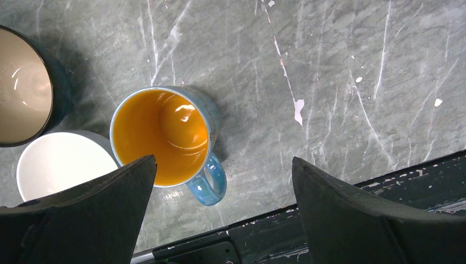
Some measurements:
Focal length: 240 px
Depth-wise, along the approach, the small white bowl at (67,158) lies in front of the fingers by 0.06 m.
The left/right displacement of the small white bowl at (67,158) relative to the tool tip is 0.18 m to the left.
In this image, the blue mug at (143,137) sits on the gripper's left.
